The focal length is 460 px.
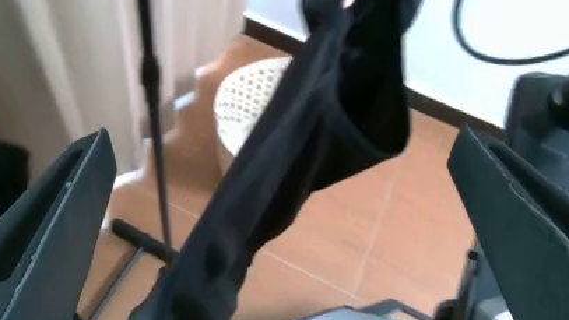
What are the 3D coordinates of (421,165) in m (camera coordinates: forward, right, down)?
(1.756, 0.516, 0.021)

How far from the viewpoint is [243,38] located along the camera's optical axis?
6.436ft

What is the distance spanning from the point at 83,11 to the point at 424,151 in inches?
53.08

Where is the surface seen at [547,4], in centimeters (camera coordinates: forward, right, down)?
(135.3, 75.7, -45.0)

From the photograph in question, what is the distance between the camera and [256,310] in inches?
52.46

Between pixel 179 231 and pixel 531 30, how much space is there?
1.257 meters

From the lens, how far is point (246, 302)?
1.334 metres

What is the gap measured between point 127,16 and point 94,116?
32.8cm

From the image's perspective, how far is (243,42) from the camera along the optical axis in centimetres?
195.0

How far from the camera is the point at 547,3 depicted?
4.438ft

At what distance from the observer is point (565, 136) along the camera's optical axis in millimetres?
575

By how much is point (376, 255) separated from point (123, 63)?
3.276 ft

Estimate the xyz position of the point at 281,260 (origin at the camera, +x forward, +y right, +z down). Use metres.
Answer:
(1.442, -0.012, 0.321)

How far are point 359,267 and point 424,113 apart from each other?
75.8 centimetres

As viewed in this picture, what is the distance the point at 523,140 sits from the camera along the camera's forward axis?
58.2 cm

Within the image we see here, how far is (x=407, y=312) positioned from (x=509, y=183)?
1.133m

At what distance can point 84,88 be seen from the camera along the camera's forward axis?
104.4 centimetres

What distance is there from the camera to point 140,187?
4.919 feet
